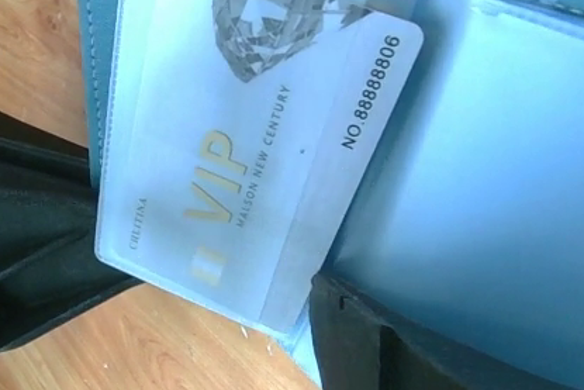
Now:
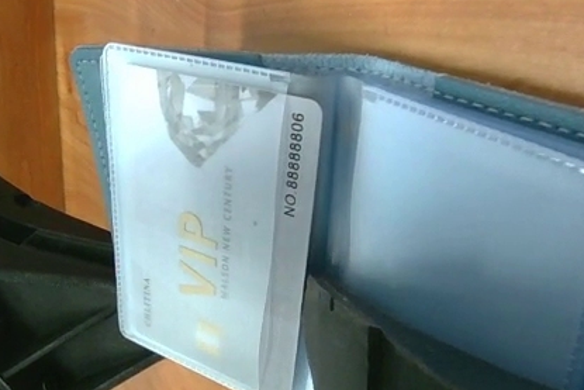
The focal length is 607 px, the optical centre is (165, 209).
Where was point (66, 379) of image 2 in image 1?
[15, 307]
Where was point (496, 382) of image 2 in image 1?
on the gripper
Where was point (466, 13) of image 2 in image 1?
out of view
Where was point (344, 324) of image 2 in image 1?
on the gripper
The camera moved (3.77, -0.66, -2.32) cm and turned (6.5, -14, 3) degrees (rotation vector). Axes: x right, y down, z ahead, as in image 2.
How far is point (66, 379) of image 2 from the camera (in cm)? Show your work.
In image 1: (15, 307)
Lens distortion: small
Without the rotation = (15, 307) rotated by (-6.5, 14, -3) degrees = (172, 380)
Disparity in x = 172 - 66 = 106 px
Pixels from centre = 172 - 165 = 7 px
Depth = (focal length * move right - pixels from centre * move ahead) / disparity = (607 * 3.77 - 7 * (-2.32)) / 106 = (2288.39 - (-16.24)) / 106 = 2304.63 / 106 = 21.7 cm
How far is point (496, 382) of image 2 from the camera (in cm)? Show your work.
In image 1: it moves with the camera, so can't triangulate
Depth ~ 8.1 cm
